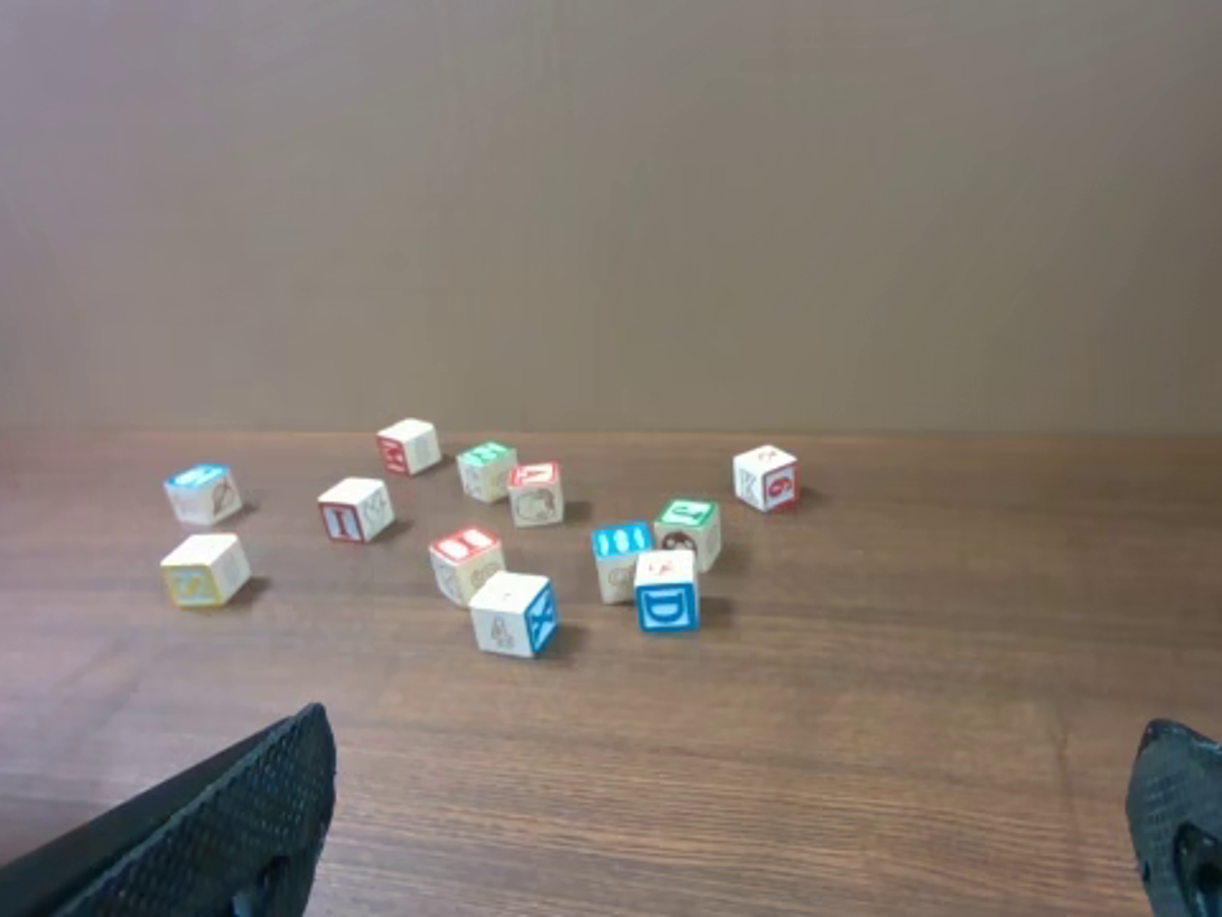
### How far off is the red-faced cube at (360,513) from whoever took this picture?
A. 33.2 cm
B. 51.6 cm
B

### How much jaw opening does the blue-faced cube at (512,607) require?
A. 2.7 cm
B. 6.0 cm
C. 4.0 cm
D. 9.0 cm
C

